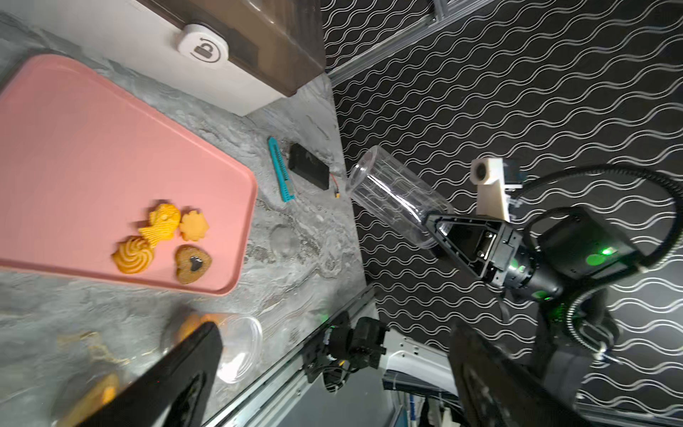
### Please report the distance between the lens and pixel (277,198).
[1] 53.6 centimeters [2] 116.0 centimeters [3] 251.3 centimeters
1

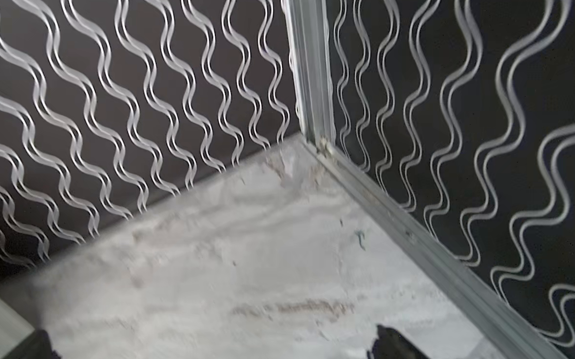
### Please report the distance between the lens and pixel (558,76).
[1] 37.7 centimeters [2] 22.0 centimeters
2

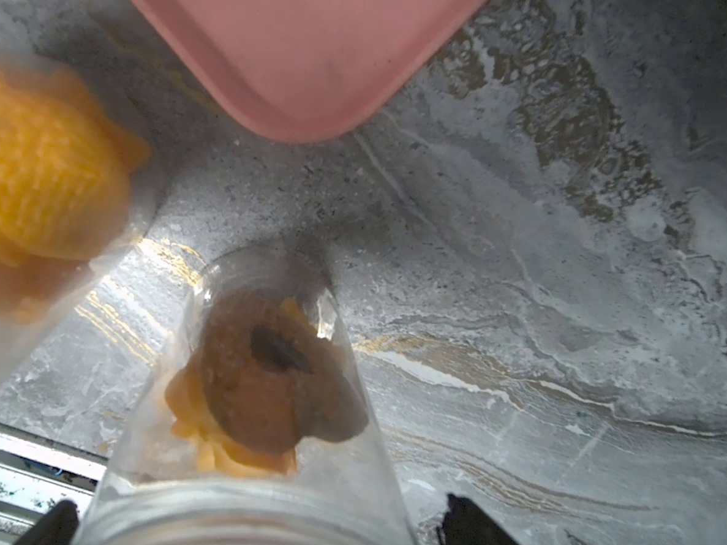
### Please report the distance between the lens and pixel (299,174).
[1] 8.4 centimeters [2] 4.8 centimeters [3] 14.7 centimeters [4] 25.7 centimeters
3

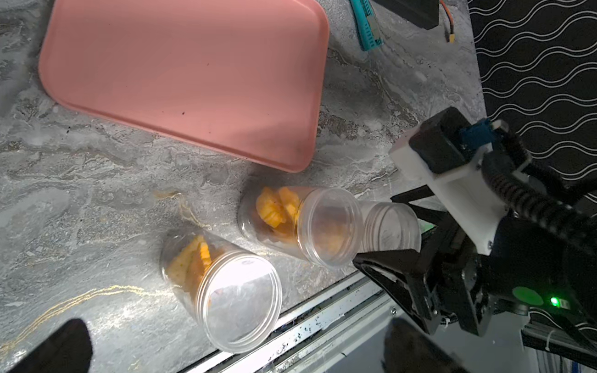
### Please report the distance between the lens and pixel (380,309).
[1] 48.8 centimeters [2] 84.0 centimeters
1

